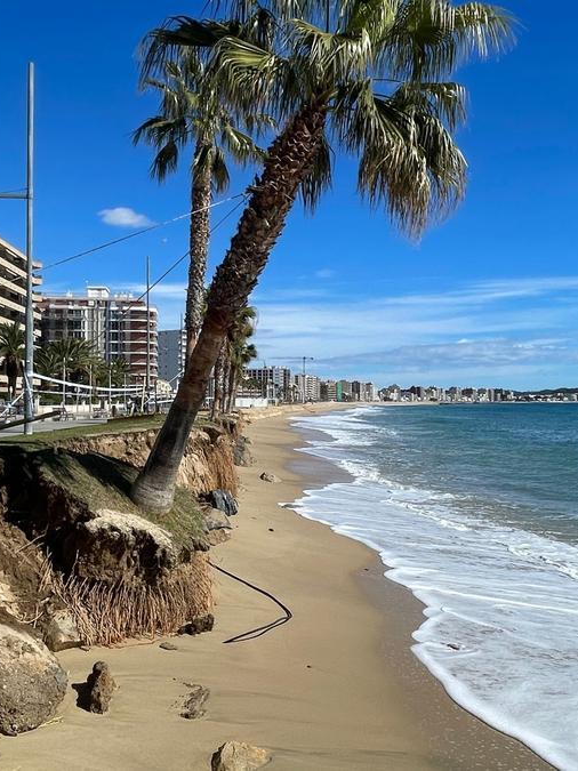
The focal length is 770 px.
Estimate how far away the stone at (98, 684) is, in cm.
542.2
